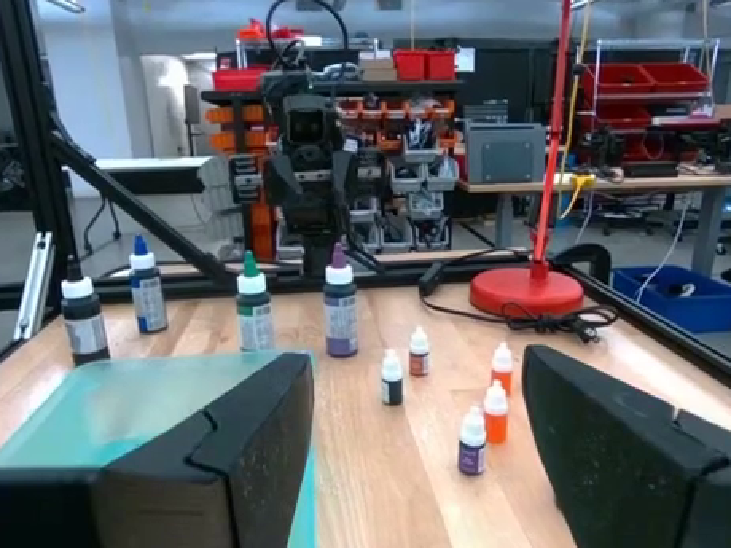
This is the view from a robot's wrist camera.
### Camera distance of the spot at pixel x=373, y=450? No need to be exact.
About 39 centimetres

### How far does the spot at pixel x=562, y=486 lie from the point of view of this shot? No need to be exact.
About 9 centimetres

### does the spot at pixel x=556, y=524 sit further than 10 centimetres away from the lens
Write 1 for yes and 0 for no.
1

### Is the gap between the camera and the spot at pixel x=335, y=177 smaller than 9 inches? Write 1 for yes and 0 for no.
0

